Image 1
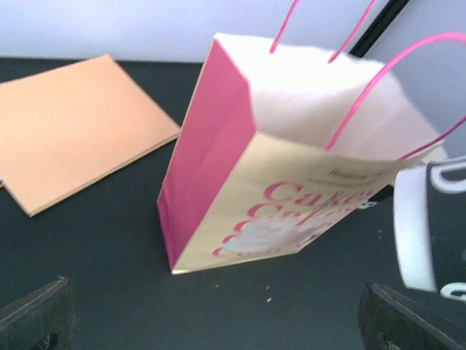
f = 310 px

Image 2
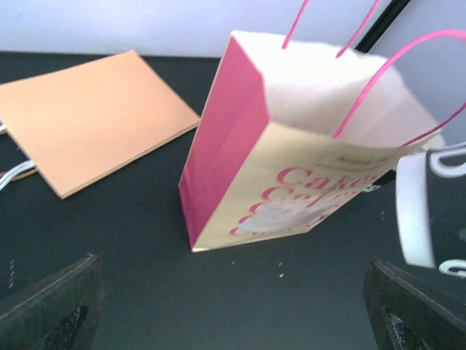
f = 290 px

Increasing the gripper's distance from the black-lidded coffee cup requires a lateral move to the left.
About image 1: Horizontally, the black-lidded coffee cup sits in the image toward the right.
